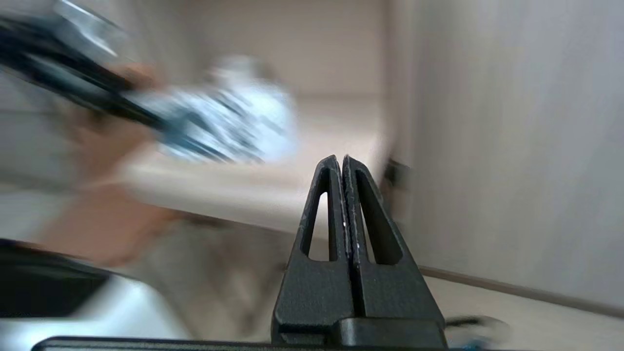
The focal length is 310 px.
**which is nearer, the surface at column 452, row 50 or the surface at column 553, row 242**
The surface at column 452, row 50

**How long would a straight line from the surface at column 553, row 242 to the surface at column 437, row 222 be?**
0.355 metres

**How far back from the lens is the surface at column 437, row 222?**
1.108 metres

